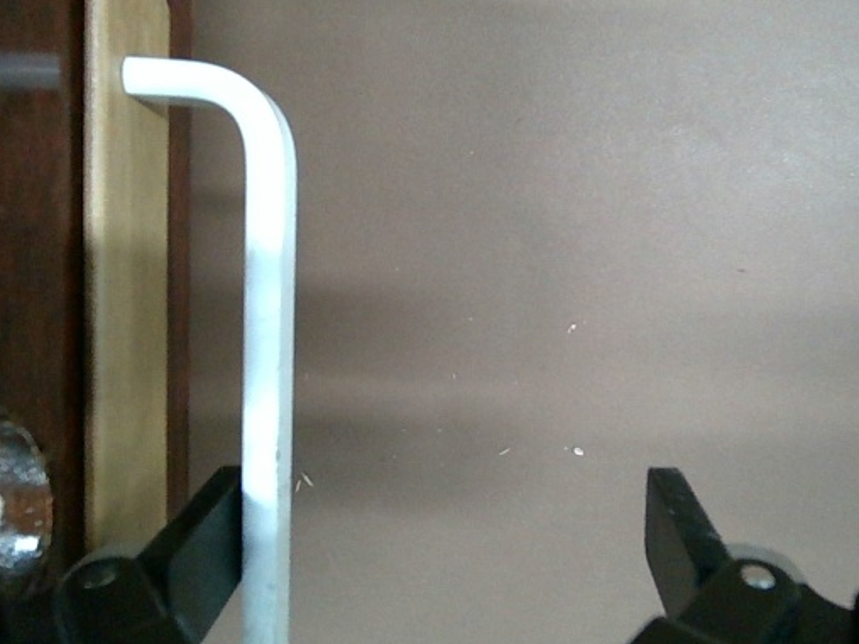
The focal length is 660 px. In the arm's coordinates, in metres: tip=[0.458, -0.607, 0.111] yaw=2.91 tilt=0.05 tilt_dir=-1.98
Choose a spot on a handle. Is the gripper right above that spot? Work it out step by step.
Handle: at (262, 359)
Spot straight below the gripper: (470, 396)
Error right in the picture ≈ -0.035 m
Error up in the picture ≈ 0.045 m
Picture right, in the arm's axes = (cos(yaw), sin(yaw)) = (cos(2.91), sin(2.91)) = (-0.973, 0.230)
Picture up, in the arm's axes = (-sin(yaw), cos(yaw)) = (-0.230, -0.973)
Move = error right * picture right + error up * picture up = -0.035 * (-0.973, 0.230) + 0.045 * (-0.230, -0.973) = (0.024, -0.052) m
Goal = tip + move = (0.458, -0.607) + (0.024, -0.052) = (0.482, -0.659) m
Length of the move = sqrt(0.024^2 + (-0.052)^2) = 0.057 m
Lined up (within 0.02 m)? 0.057 >= 0.02, so no
